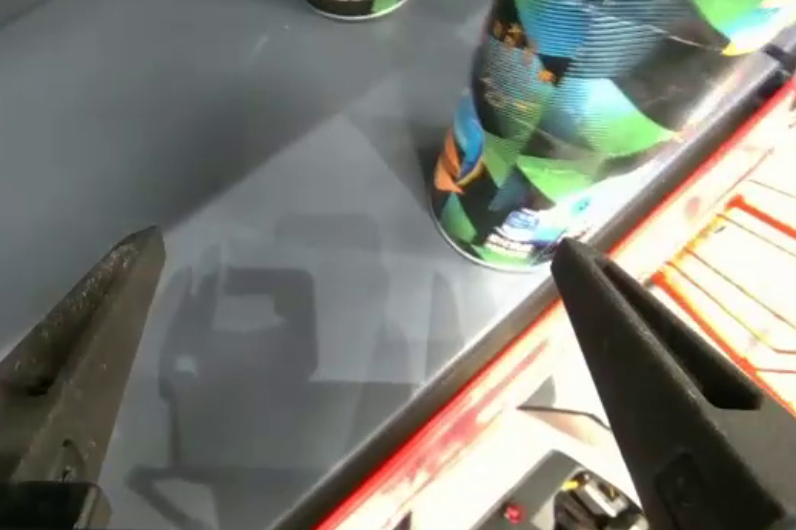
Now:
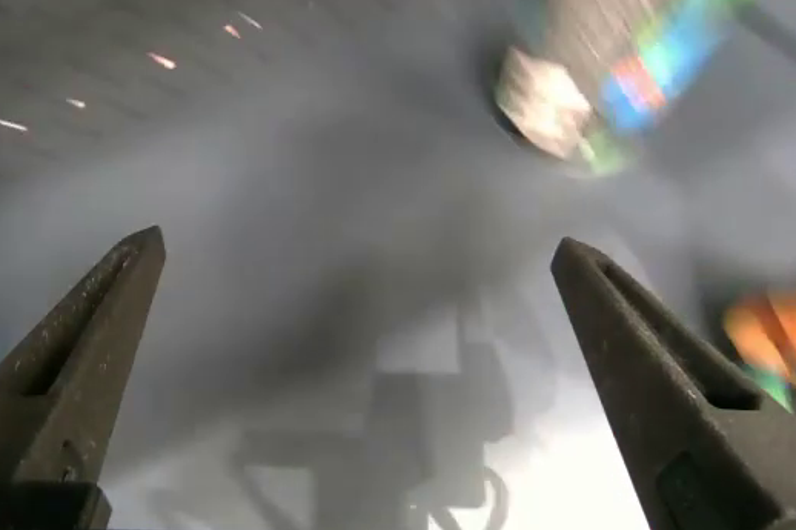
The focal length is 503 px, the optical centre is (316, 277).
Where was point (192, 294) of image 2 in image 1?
[28, 188]
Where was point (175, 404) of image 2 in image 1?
[26, 285]
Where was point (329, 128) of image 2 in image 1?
[142, 24]
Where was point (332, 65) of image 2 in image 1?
out of view
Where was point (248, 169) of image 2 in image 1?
[68, 71]
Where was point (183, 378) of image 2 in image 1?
[30, 262]
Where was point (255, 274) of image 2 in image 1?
[88, 160]
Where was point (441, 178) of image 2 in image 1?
[252, 52]
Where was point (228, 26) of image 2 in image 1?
out of view
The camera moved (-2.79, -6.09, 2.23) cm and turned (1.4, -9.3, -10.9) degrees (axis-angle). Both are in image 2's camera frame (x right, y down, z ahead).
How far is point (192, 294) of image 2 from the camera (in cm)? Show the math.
Match in image 1: (28, 188)
Lens distortion: small
Without the rotation = (28, 188) rotated by (-1.4, 9.3, 10.9) degrees = (147, 165)
Shift in y = 165 - 294 = -129 px
Pixels from centre = 165 - 277 = -112 px
Depth = (focal length * move down - pixels from centre * move ahead) / shift = (503 * (-6.09) - (-112) * 2.23) / (-129) = (-3063.27 - (-249.76)) / (-129) = -2813.51 / (-129) = 21.8 cm
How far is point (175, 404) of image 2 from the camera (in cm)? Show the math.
Match in image 1: (26, 285)
Lens distortion: small
Without the rotation = (26, 285) rotated by (-1.4, 9.3, 10.9) degrees = (128, 253)
Shift in y = 253 - 404 = -151 px
Pixels from centre = 253 - 277 = -24 px
Depth = (focal length * move down - pixels from centre * move ahead) / shift = (503 * (-6.09) - (-24) * 2.23) / (-151) = (-3063.27 - (-53.52)) / (-151) = -3009.75 / (-151) = 19.9 cm
